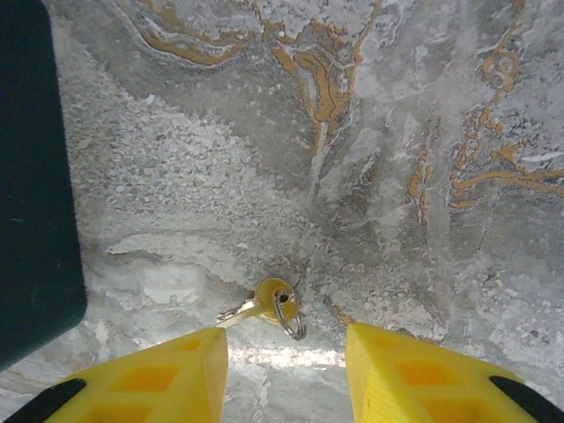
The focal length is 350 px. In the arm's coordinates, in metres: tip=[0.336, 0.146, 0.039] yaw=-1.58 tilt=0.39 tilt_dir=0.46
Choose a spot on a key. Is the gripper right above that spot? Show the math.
Key: at (259, 306)
Going straight down, the gripper lands at: (299, 309)
Offset right in the image ≈ -0.014 m
Offset up in the image ≈ 0.001 m
Image right, in the arm's axes = (cos(yaw), sin(yaw)) = (cos(-1.58), sin(-1.58)) = (-0.009, -1.000)
Image up, in the arm's axes = (-sin(yaw), cos(yaw)) = (1.000, -0.009)
Move = offset right · image right + offset up · image up = -0.014 · (-0.009, -1.000) + 0.001 · (1.000, -0.009) = (0.001, 0.014) m
New position = tip + move = (0.336, 0.146) + (0.001, 0.014) = (0.337, 0.160) m
Distance to move = √(0.001² + 0.014²) = 0.014 m
Lined up (within 0.02 m)? 0.014 < 0.02, so yes
